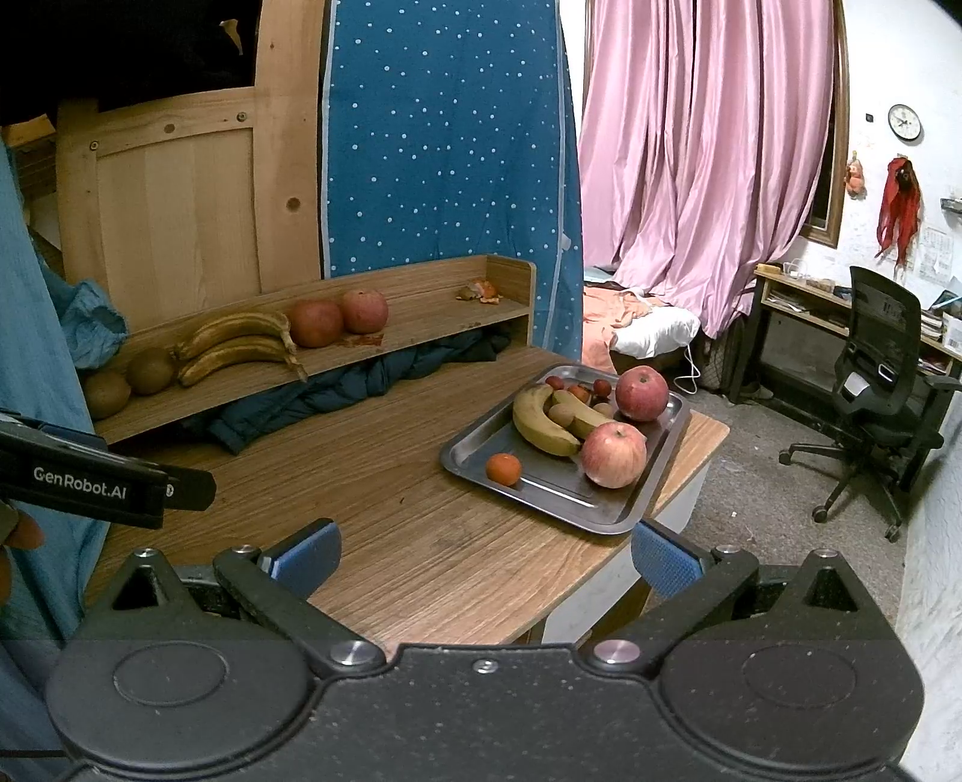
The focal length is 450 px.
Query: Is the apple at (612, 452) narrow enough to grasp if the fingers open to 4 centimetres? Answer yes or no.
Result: no
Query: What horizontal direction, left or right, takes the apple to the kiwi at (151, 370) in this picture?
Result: left
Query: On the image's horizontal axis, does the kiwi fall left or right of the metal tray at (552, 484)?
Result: left
